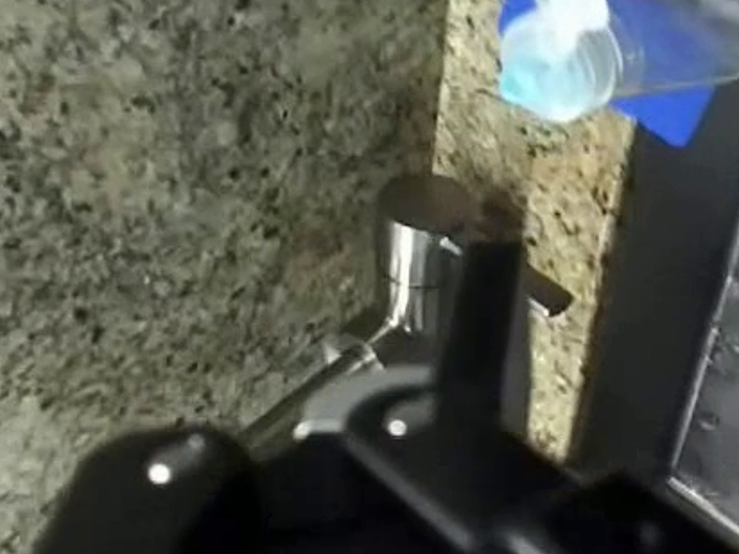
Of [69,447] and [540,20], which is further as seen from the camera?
[69,447]

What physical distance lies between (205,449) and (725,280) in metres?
0.78

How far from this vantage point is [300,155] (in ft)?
2.22

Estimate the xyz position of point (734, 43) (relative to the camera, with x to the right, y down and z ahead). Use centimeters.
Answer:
(10.9, -7.0, 38.0)

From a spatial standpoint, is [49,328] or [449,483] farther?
[49,328]

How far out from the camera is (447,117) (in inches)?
29.20

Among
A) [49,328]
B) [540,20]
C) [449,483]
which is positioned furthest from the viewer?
[49,328]

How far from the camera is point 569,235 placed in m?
0.71

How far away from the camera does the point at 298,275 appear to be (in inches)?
28.92

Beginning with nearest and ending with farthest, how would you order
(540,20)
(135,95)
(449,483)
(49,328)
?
(449,483), (540,20), (135,95), (49,328)

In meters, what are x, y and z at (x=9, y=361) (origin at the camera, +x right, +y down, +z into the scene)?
(-0.148, 0.034, 0.609)

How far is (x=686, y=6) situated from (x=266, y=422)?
481 mm

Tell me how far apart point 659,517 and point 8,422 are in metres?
0.57

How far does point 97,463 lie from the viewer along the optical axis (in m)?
0.12

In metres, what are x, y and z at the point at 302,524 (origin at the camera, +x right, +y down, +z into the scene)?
(-0.005, 0.021, 0.116)

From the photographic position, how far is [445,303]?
682 millimetres

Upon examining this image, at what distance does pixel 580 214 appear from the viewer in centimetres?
69.9

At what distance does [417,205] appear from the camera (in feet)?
2.31

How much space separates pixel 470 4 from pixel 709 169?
0.17 metres

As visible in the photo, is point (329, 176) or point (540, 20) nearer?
point (540, 20)

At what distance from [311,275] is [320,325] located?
4.9 centimetres

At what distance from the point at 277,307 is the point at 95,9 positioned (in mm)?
246

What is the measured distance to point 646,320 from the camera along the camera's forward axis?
31.40 inches
